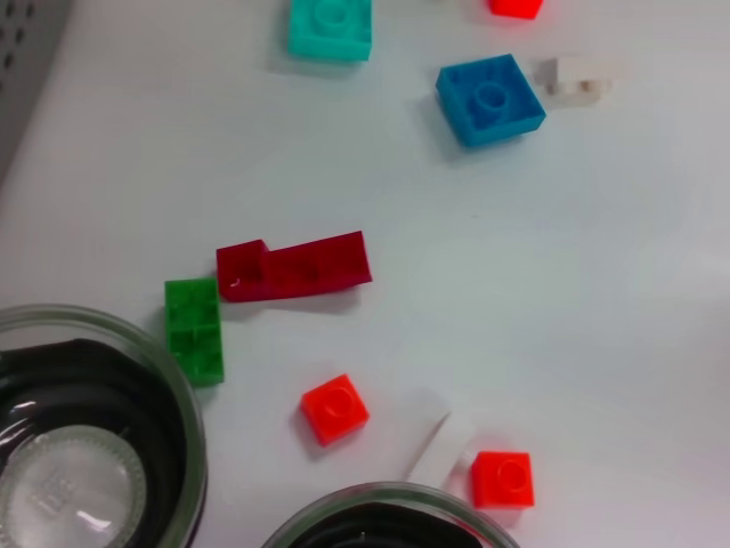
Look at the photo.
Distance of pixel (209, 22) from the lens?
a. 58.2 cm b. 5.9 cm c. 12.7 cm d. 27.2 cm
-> d. 27.2 cm
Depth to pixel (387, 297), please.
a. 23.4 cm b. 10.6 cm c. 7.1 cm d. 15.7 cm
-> a. 23.4 cm
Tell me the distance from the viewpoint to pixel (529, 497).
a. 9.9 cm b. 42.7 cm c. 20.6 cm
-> c. 20.6 cm
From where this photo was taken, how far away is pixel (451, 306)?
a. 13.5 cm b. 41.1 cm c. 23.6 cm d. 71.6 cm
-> c. 23.6 cm
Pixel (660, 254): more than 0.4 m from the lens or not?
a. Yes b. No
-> b. No
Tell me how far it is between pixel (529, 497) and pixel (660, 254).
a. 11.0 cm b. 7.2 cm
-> a. 11.0 cm
